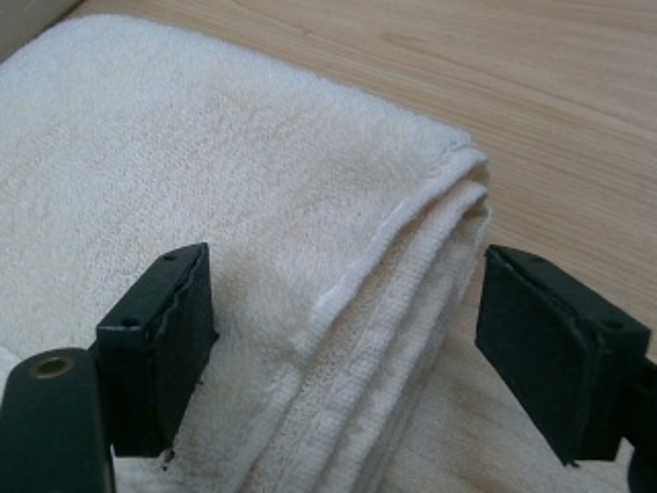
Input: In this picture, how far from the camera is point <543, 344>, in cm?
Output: 7.8 centimetres
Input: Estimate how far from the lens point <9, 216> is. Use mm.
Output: 104 millimetres
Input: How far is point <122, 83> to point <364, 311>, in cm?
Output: 9.0 centimetres
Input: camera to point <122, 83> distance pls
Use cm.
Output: 11.8 centimetres
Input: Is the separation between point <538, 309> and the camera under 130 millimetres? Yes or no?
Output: yes
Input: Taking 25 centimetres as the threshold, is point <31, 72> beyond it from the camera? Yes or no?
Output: no
